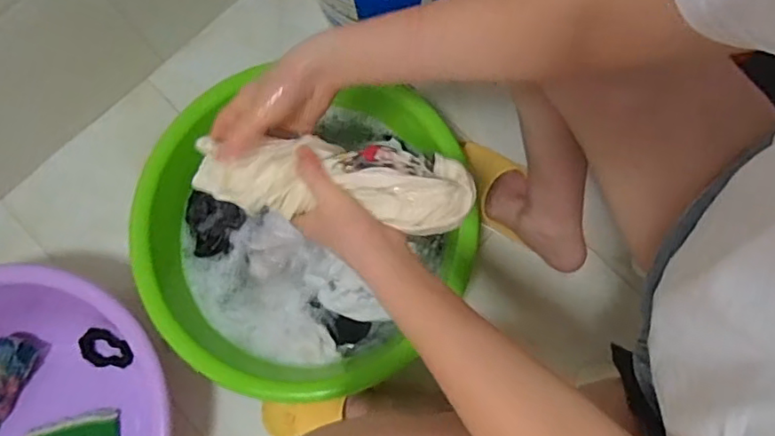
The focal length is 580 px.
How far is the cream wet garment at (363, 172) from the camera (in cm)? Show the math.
Opposite edges: (200, 161), (476, 197)
Actual size ≈ 24.7 cm
Apparent size = √((476 - 200)² + (197 - 161)²) = 278 px
Depth = focal length · actual size / apparent size = 580 · 24.7 / 278 = 51.5 cm
